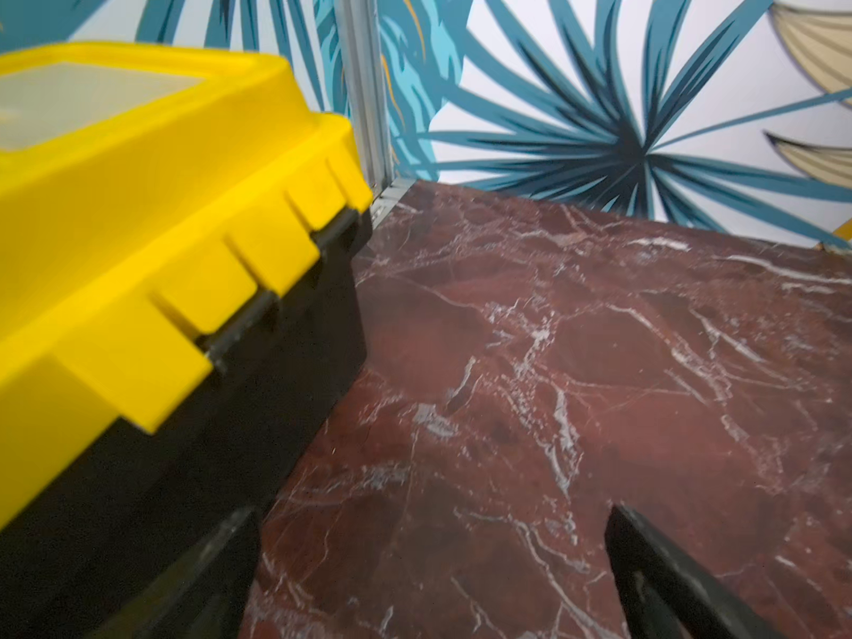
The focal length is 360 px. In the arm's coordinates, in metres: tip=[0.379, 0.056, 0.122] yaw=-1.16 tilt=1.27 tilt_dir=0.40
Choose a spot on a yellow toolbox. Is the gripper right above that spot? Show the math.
Yellow toolbox: pixel (87, 222)
Where the gripper would land: (427, 606)
Gap right in the image: about -0.086 m
Gap up in the image: about 0.046 m
Image right, in the arm's axes = (cos(yaw), sin(yaw)) = (cos(-1.16), sin(-1.16)) = (0.399, -0.917)
Image up, in the arm's axes = (-sin(yaw), cos(yaw)) = (0.917, 0.399)
Move = gap right * image right + gap up * image up = -0.086 * (0.399, -0.917) + 0.046 * (0.917, 0.399) = (0.008, 0.097) m
Target = tip + move = (0.379, 0.056) + (0.008, 0.097) = (0.387, 0.153) m
Distance to move = sqrt(0.008^2 + 0.097^2) = 0.097 m
Lined up (within 0.02 m)? 0.097 >= 0.02, so no
